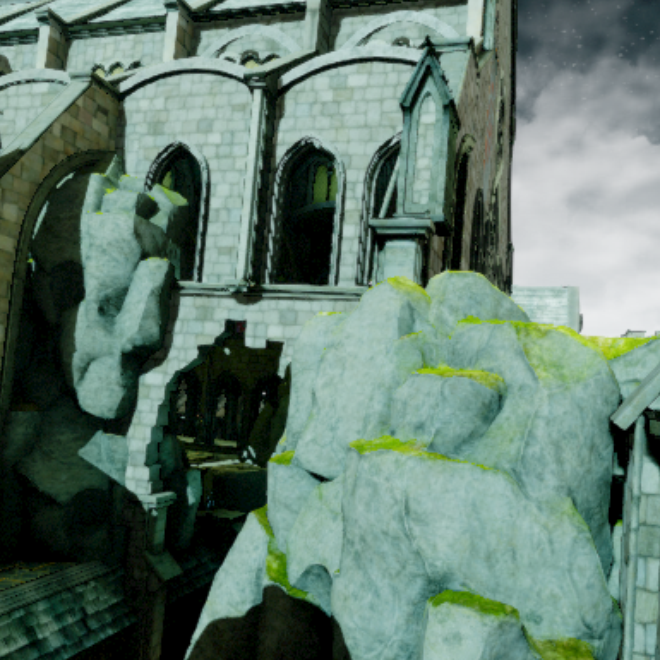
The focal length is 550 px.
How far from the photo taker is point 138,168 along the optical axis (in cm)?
1931

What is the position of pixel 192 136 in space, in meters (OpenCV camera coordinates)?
(-4.17, -6.10, 18.68)

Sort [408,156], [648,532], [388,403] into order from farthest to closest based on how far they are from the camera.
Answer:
[408,156], [388,403], [648,532]

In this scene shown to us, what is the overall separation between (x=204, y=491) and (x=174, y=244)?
1332 cm

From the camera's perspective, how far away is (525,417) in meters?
7.05

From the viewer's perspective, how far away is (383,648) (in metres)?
6.99

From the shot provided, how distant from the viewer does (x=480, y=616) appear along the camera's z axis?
574 centimetres

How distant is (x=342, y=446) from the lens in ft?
30.2

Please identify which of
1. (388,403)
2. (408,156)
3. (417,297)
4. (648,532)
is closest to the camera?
(648,532)

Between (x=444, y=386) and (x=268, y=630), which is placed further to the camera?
(x=268, y=630)

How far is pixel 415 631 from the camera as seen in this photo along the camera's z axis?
669 cm

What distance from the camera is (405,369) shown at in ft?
29.2

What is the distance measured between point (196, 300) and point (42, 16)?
15725mm

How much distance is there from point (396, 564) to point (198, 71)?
676 inches

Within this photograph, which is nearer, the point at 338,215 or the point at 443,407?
the point at 443,407

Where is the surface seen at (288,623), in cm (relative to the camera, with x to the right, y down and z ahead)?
(-62, 475, 880)

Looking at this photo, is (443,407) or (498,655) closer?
(498,655)

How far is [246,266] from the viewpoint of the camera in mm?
16655

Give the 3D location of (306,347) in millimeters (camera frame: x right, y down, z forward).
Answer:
(-386, 353, 10692)

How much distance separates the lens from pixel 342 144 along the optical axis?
16699 mm

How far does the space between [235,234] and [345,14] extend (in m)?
10.1

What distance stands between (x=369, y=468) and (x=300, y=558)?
9.00 feet

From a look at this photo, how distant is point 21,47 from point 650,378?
2923cm
